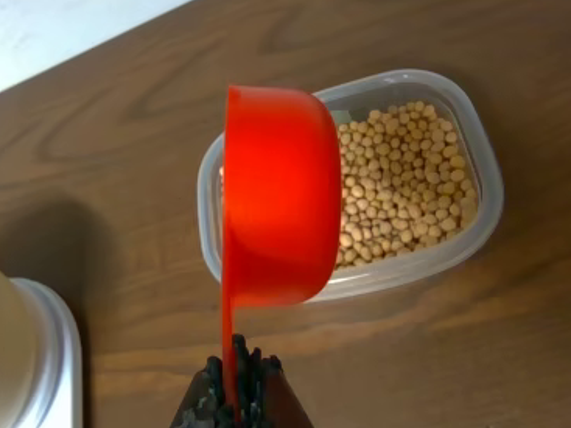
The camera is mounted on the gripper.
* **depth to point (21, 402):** 307 millimetres
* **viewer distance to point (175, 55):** 458 millimetres
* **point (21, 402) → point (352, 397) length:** 211 millimetres
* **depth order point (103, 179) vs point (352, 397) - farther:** Point (103, 179)
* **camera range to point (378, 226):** 287 millimetres
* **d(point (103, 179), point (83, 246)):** 62 millimetres
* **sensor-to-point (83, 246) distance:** 406 millimetres
